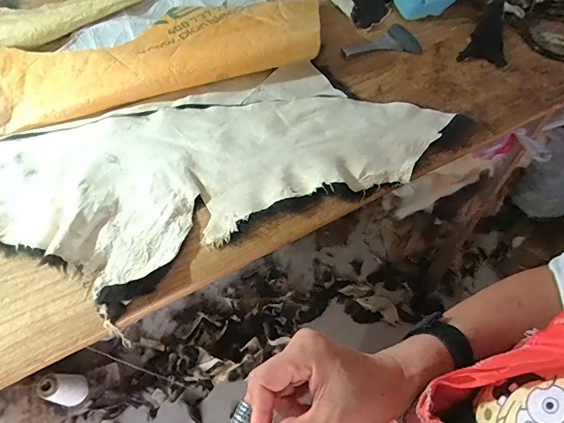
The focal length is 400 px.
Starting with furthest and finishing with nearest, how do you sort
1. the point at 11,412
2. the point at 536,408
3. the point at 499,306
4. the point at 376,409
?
the point at 11,412, the point at 499,306, the point at 376,409, the point at 536,408

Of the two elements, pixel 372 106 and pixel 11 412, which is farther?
pixel 11 412

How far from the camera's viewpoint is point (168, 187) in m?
0.56

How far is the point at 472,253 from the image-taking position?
148.6cm

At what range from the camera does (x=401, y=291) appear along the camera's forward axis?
1.45m

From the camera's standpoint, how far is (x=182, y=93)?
0.64m

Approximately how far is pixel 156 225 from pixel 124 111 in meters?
0.21

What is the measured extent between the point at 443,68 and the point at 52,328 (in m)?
0.69

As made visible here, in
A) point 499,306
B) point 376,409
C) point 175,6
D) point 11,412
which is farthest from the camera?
point 11,412

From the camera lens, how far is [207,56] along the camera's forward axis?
62.5cm

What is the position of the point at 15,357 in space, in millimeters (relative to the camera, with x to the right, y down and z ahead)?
(-308, 168, 470)

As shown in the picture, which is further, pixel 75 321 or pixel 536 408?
pixel 75 321

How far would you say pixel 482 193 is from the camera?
1.10m

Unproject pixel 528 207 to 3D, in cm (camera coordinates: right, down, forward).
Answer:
(92.7, -1.6, 148.4)

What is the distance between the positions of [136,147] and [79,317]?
25.3 cm

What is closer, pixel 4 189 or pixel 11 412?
pixel 4 189

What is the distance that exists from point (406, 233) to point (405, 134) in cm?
97.6

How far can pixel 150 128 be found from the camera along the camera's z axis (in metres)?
0.62

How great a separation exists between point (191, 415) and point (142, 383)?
7.51 inches

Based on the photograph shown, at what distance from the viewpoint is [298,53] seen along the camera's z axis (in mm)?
625

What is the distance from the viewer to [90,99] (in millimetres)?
621

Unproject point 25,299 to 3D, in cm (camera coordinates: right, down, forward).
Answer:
(-31.8, 10.9, 50.4)

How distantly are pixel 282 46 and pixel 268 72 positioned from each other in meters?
0.05
